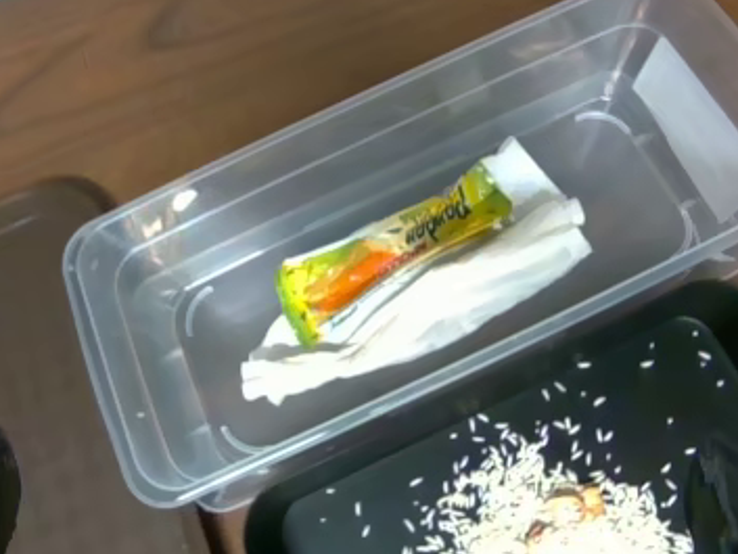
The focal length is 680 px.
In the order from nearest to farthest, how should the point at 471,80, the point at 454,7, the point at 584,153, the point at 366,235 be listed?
the point at 471,80, the point at 366,235, the point at 584,153, the point at 454,7

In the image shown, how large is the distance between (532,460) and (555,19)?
217mm

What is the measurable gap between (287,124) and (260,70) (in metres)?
0.046

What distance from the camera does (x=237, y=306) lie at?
1.276ft

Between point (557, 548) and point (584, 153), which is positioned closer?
point (557, 548)

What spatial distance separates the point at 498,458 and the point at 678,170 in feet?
0.616

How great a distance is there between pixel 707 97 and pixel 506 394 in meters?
0.176

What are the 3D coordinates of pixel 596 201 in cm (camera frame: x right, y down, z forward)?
(12.9, -4.3, 38.9)

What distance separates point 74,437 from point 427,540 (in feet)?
0.663

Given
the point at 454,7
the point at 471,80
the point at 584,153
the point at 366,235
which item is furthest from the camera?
the point at 454,7

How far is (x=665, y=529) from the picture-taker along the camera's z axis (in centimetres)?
33.9

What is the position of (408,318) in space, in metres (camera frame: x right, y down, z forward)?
(0.020, 0.021, 0.358)

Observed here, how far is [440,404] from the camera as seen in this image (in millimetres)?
361

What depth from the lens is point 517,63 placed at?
0.335m

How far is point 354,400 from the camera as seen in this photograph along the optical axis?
1.205ft

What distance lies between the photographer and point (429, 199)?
0.392 metres

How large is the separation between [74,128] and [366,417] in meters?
0.291

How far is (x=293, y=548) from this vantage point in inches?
13.87

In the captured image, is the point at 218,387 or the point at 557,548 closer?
the point at 557,548

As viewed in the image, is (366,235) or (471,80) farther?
(366,235)

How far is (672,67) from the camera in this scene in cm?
34.0

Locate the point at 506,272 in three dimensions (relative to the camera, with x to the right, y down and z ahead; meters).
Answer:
(0.072, -0.003, 0.357)

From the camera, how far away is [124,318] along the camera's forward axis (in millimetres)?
318
